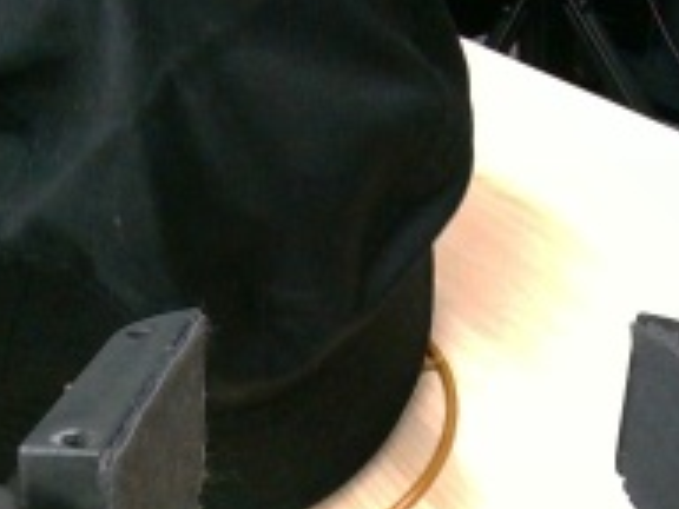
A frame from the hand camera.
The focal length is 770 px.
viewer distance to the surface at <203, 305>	8.0in
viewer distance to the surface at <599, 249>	16.8in
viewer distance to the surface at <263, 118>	7.9in
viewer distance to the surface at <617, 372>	14.3in
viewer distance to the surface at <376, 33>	9.0in
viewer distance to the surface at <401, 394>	14.0in
